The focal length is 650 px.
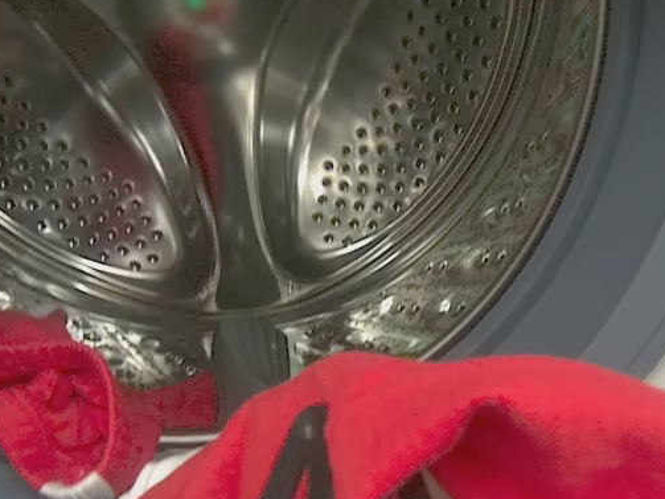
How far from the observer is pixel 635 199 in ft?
0.620

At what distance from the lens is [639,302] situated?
18.7 centimetres

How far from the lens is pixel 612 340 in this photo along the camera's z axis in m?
0.193

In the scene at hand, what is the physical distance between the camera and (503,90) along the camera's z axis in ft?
1.484

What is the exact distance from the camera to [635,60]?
18.8cm

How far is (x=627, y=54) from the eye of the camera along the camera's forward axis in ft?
0.624

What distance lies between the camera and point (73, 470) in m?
0.232

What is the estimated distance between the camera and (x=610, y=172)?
20.1 centimetres
